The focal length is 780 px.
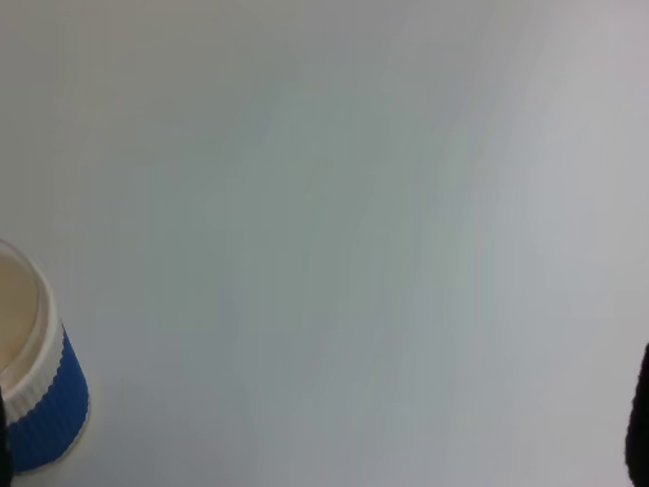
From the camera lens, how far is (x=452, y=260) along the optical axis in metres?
0.406

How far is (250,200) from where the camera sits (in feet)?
1.412

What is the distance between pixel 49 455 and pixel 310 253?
0.158 meters

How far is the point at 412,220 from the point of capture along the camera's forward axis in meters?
0.422

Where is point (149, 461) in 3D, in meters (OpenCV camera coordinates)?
(-0.077, 0.096, 0.343)

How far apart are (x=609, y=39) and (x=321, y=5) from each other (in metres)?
0.188

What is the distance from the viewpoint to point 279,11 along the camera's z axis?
0.528 metres

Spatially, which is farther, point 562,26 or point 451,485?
point 562,26

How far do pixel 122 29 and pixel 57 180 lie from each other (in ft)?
0.440

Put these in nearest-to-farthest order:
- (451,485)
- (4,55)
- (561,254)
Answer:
1. (451,485)
2. (561,254)
3. (4,55)

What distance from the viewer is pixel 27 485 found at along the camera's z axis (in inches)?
13.26

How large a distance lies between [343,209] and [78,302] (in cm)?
14.7

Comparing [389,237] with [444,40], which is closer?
[389,237]

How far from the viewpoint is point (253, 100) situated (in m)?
0.477

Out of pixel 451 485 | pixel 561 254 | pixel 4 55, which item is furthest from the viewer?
pixel 4 55

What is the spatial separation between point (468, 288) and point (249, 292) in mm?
111

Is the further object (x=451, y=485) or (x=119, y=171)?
(x=119, y=171)

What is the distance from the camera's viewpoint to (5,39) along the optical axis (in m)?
0.510

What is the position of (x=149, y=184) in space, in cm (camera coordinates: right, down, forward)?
(-9.9, -3.3, 43.7)

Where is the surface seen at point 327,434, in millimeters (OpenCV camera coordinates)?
(1, 85, 351)

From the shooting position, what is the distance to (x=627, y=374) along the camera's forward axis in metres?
0.369

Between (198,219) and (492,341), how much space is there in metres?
0.166

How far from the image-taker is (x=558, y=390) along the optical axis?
36.4cm
